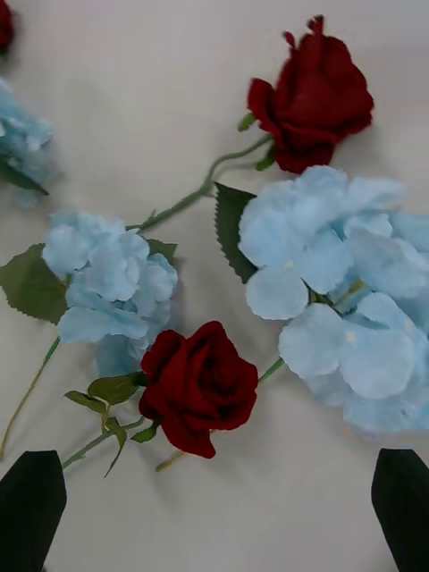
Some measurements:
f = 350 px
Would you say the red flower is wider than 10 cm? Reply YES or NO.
NO
